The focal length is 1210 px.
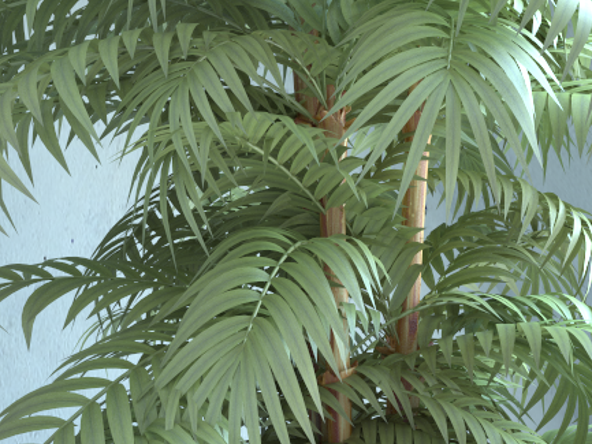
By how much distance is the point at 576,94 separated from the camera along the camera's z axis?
1.01 metres

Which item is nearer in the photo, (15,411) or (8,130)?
(8,130)

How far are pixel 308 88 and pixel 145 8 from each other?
0.19 m

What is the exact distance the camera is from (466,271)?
4.38 ft

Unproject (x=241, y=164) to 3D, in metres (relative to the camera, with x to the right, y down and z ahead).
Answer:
(-0.05, -0.05, 1.08)

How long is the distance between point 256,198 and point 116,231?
264 millimetres

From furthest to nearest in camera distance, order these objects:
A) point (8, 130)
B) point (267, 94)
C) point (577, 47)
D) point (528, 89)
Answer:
point (267, 94)
point (528, 89)
point (8, 130)
point (577, 47)

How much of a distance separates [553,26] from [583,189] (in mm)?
1608

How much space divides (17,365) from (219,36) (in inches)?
49.4

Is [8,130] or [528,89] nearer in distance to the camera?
[8,130]

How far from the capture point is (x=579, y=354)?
1.26 meters

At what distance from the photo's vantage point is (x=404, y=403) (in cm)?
118

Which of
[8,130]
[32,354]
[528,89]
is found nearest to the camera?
[8,130]

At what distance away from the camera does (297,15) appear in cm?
120

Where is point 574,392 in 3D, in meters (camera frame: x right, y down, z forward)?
(0.30, 0.18, 1.30)

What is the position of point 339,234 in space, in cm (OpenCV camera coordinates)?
(4, 1, 113)

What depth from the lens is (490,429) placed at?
1118 mm

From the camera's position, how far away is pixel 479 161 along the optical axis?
4.96 feet

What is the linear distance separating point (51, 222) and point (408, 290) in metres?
1.12

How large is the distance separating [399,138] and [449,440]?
1.01 feet

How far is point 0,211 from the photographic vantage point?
215cm

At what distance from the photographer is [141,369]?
39.7 inches
